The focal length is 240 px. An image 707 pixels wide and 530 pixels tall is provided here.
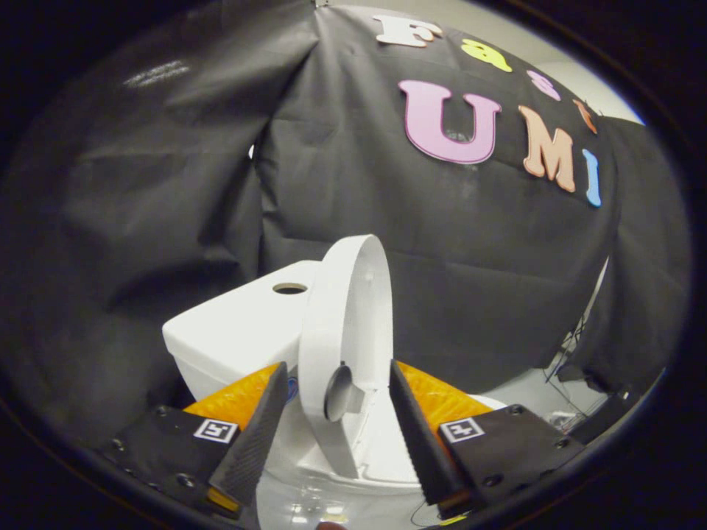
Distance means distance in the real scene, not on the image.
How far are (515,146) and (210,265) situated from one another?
2.934 ft

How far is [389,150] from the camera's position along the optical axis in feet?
1.832

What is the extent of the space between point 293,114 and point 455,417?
0.705 metres

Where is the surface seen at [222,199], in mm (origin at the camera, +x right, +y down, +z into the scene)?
(-247, -147, 395)

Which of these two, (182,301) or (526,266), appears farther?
(526,266)

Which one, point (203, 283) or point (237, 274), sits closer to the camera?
point (203, 283)

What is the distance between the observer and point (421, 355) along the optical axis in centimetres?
72.0

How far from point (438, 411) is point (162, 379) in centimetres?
41.8

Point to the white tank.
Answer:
(228,335)

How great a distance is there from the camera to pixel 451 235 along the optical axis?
2.018 ft

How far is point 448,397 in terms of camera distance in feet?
0.279

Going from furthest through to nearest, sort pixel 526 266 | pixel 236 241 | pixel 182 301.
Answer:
1. pixel 526 266
2. pixel 236 241
3. pixel 182 301

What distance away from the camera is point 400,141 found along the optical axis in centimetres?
55.3

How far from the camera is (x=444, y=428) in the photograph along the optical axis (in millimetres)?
59

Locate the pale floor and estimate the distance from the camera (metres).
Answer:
(531, 390), 0.777 metres

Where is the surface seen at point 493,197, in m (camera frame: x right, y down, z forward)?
(0.400, -0.225, 0.585)

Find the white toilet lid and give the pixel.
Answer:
(347, 317)

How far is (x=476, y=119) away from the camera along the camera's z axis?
1.697 ft

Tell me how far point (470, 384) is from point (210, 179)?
1.111 metres

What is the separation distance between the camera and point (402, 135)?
0.548 metres
